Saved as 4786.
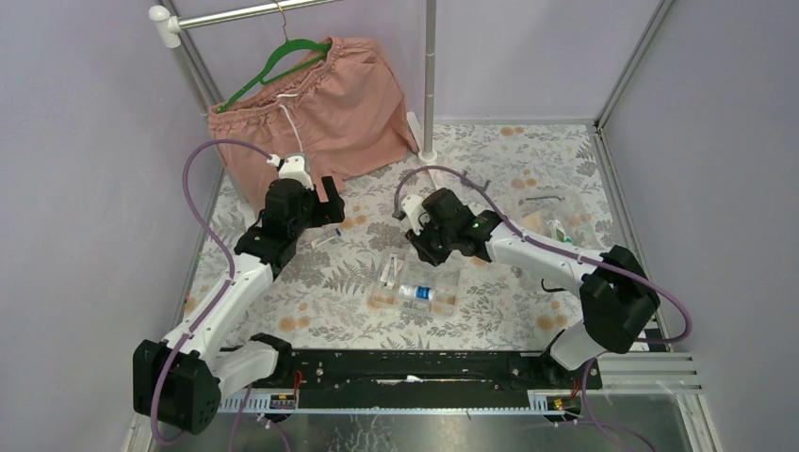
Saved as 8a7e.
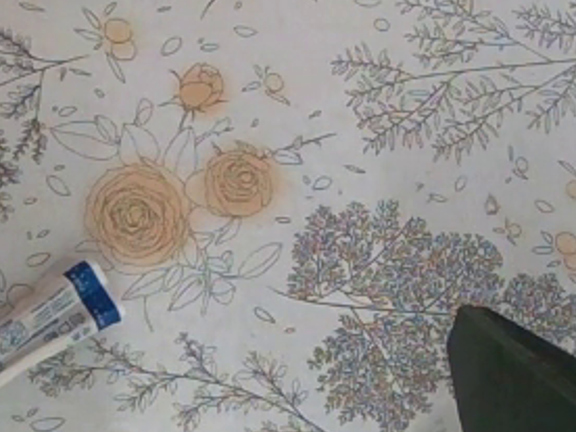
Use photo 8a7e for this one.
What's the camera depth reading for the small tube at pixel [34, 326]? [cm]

30.0 centimeters

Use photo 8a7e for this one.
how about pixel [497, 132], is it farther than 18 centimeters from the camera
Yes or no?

Yes

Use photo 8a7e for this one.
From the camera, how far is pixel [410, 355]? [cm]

35.0 centimeters

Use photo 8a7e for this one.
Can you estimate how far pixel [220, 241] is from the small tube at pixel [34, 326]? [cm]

7.6 centimeters

